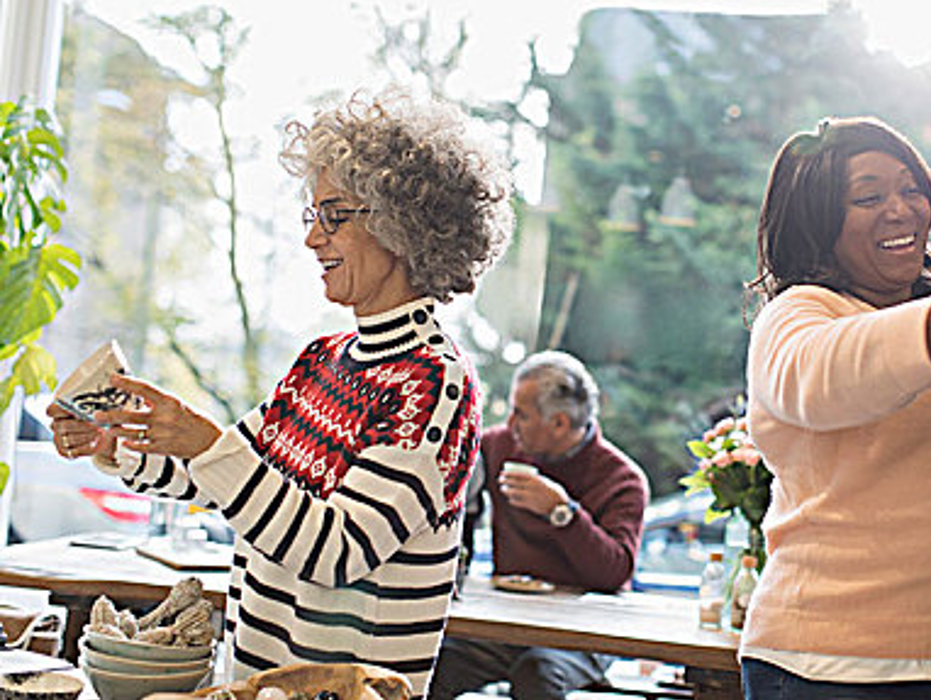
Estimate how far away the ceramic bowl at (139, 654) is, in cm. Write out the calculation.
Edge pixels: (81, 650), (212, 663)
Real size ~ 16.7 cm
Size in pixels = sqrt((212 - 81)**2 + (663 - 650)**2) = 132 px
Focal length ~ 1500 px
Distance = focal length * real size / size in pixels = 1500 * 16.7 / 132 = 189.8 cm
